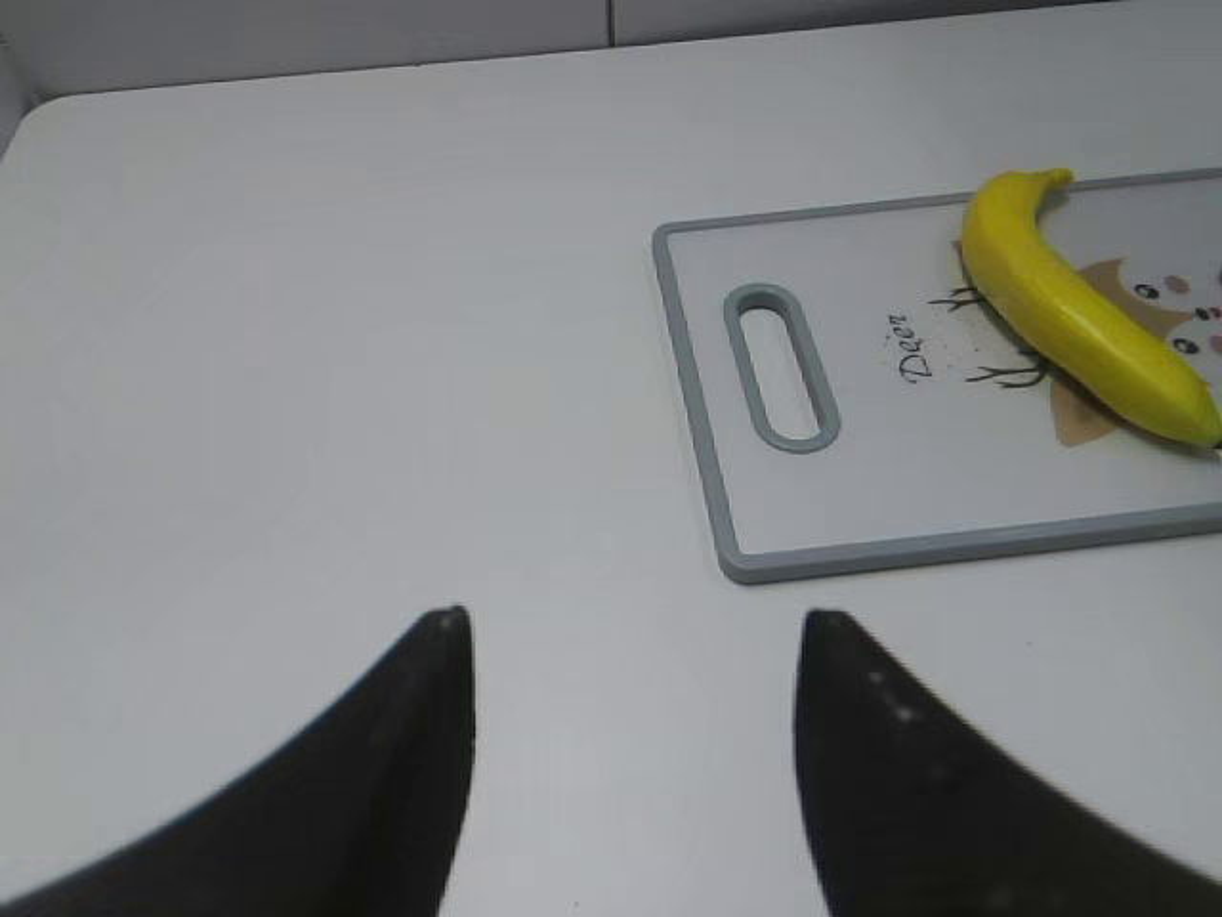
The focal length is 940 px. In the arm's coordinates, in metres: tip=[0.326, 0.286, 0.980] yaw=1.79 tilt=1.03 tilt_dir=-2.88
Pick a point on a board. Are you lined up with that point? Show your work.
Board: at (860, 495)
Going straight down, the gripper lands: below the image
Gap right in the image ≈ 0.085 m
Gap up in the image ≈ 0.175 m
Image right, in the arm's axes = (cos(yaw), sin(yaw)) = (cos(1.79), sin(1.79)) = (-0.217, 0.976)
Image up, in the arm's axes = (-sin(yaw), cos(yaw)) = (-0.976, -0.217)
Move = gap right × image right + gap up × image up = 0.085 × (-0.217, 0.976) + 0.175 × (-0.976, -0.217) = (-0.189, 0.045) m
New position = tip + move = (0.326, 0.286) + (-0.189, 0.045) = (0.137, 0.331) m
Length of the move = √((-0.189)² + 0.045²) = 0.194 m
Lined up (within 0.02 m)? 0.194 ≥ 0.02, so no
